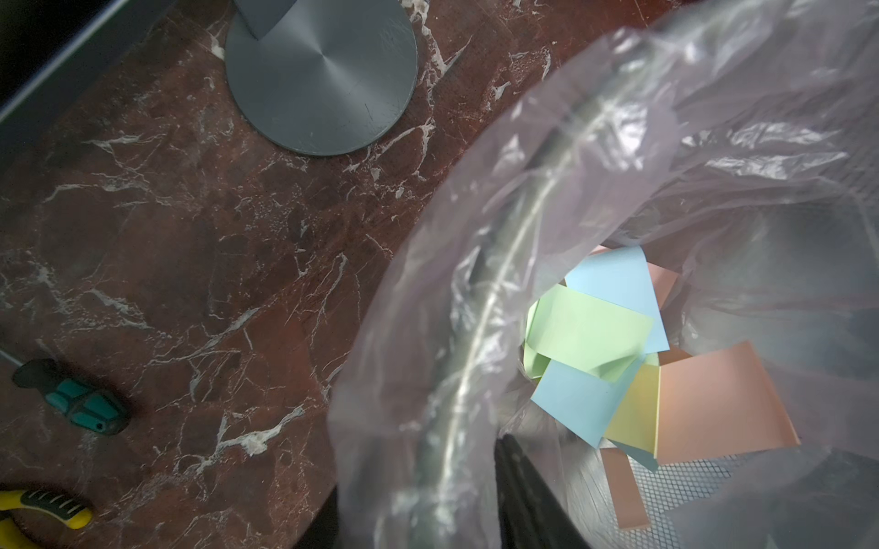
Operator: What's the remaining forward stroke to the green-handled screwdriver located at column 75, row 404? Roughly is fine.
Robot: 130 mm
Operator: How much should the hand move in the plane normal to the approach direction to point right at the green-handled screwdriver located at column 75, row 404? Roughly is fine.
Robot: 320 mm left; 131 mm down
